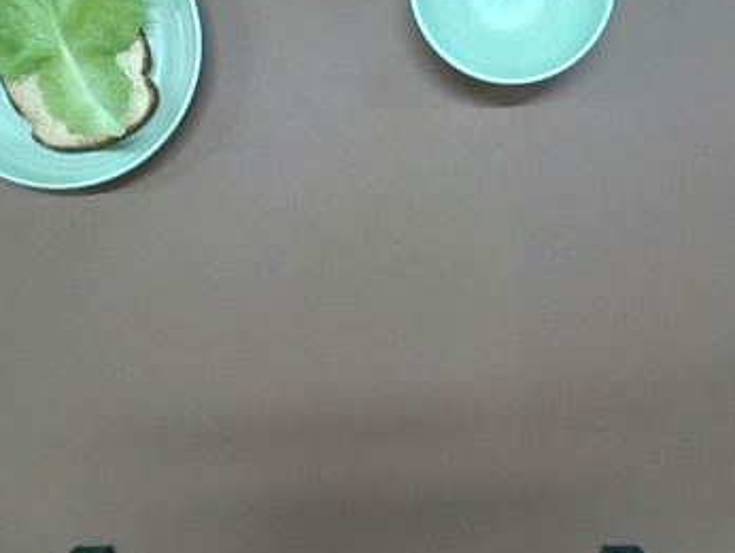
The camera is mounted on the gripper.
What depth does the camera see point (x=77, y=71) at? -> In this image, the depth of point (x=77, y=71) is roughly 551 mm.
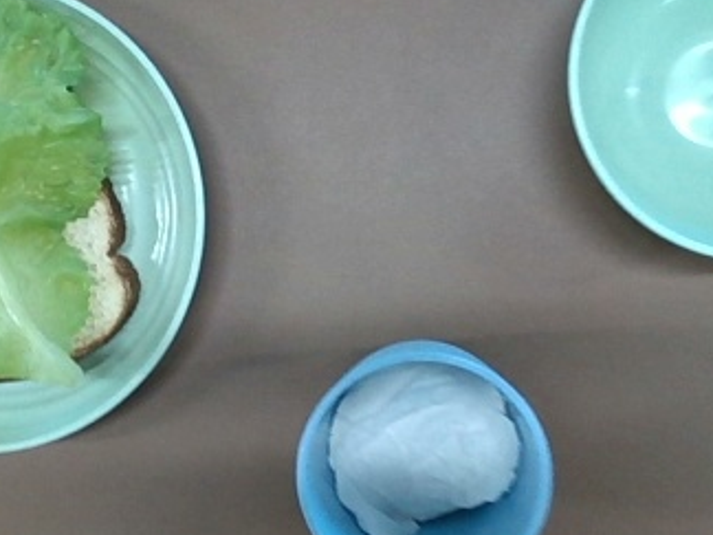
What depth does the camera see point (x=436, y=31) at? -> In this image, the depth of point (x=436, y=31) is roughly 363 mm.
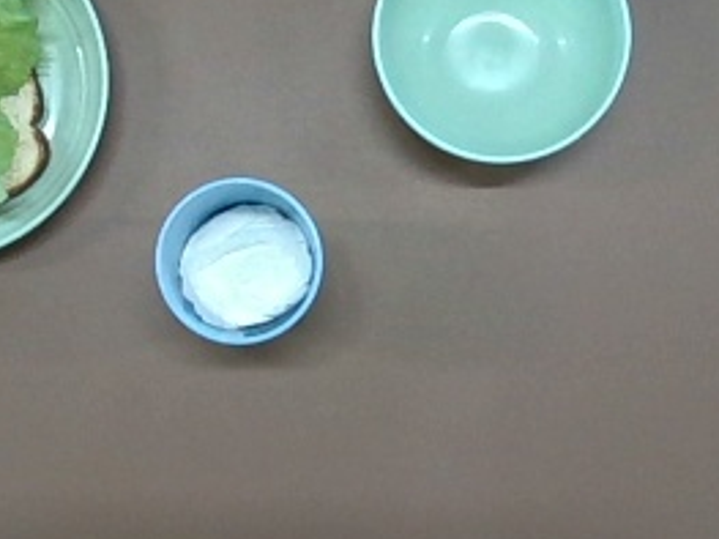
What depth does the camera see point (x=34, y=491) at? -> In this image, the depth of point (x=34, y=491) is roughly 597 mm.
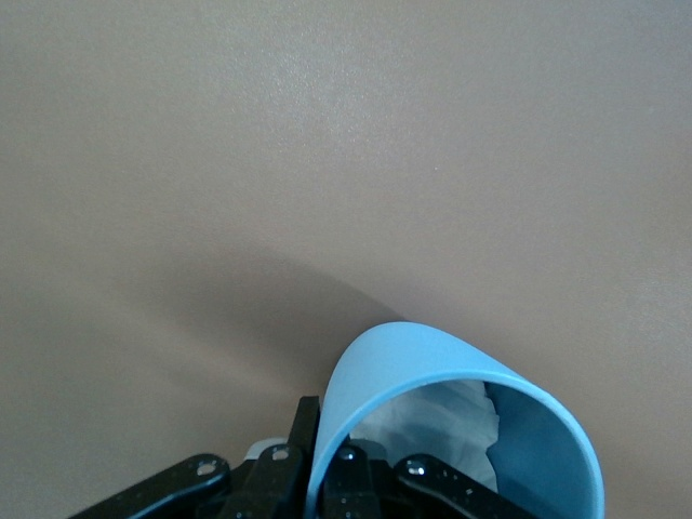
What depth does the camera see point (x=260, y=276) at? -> In this image, the depth of point (x=260, y=276) is roughly 208 mm.
